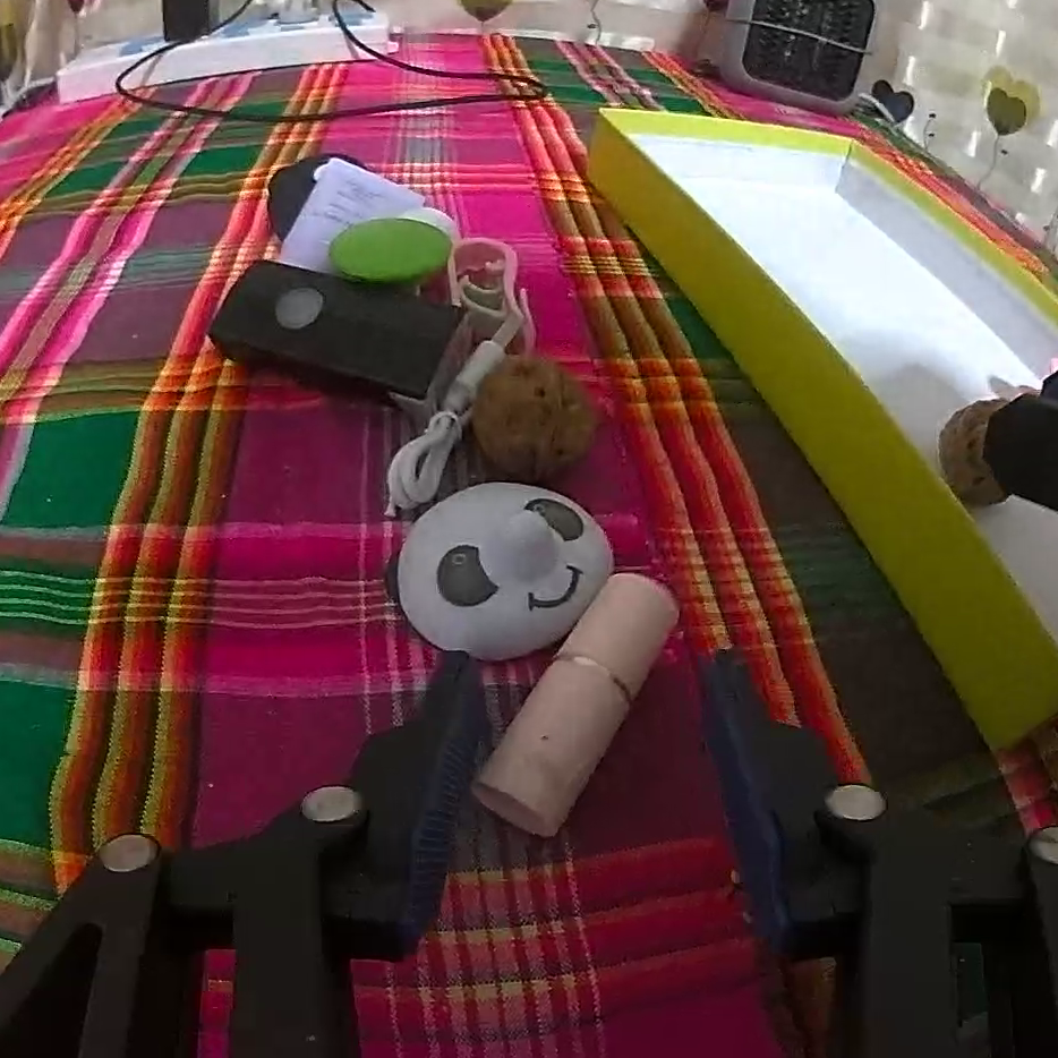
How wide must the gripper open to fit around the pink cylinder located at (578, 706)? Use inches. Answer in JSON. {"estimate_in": 0.6}
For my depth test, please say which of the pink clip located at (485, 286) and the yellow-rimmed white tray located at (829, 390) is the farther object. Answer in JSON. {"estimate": "pink clip"}
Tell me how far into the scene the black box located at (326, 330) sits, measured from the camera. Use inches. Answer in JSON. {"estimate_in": 6.3}
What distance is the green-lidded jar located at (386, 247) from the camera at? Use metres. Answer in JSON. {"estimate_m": 0.174}
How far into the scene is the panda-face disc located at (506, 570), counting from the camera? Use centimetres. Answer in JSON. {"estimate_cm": 13.2}
